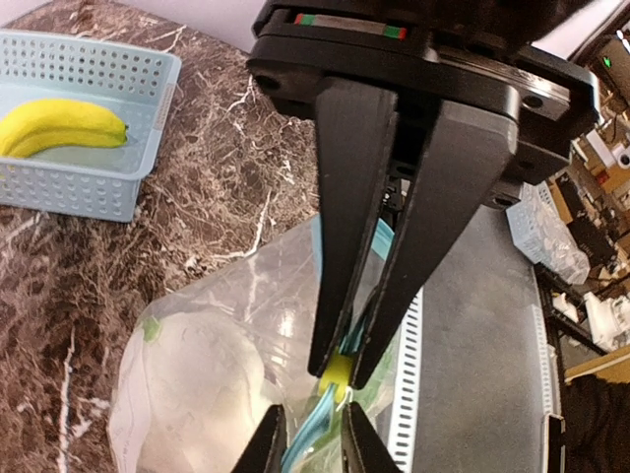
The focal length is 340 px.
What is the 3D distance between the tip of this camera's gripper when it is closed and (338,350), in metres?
0.022

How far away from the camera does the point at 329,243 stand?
0.265 ft

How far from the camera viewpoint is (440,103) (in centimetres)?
6.9

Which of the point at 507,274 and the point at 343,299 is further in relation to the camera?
the point at 507,274

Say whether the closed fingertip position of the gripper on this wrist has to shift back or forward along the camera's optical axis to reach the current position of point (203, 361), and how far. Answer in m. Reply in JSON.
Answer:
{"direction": "forward", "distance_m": 0.049}

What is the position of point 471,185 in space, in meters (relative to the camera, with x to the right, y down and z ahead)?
(0.036, -0.012, 0.068)

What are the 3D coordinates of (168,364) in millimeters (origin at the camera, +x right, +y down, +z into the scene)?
(-64, 59, 141)

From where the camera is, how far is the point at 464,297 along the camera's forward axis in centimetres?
49.0

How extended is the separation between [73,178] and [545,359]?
78.8cm

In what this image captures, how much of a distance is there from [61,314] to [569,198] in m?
3.835

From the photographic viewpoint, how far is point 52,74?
31.8cm

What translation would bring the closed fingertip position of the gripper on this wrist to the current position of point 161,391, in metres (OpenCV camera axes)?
(-0.070, 0.018, 0.045)

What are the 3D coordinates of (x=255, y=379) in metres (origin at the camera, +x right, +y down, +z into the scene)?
(-0.022, 0.062, 0.138)

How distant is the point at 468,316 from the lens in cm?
47.1

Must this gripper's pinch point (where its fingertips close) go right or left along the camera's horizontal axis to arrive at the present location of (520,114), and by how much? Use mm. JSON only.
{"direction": "right", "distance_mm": 60}

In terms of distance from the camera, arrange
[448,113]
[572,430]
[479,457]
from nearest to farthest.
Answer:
[448,113], [479,457], [572,430]

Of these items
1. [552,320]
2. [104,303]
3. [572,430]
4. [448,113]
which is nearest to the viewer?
[448,113]

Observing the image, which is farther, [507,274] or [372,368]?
[507,274]

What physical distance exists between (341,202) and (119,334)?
0.264 meters

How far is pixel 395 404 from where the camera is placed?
33.9cm

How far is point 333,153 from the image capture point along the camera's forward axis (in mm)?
76

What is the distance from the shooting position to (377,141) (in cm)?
7.3

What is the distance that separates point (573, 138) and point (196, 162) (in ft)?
1.267

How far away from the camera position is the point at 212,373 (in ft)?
0.453

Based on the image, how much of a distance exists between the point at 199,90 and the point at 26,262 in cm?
34.7

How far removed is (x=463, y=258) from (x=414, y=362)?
0.783 ft
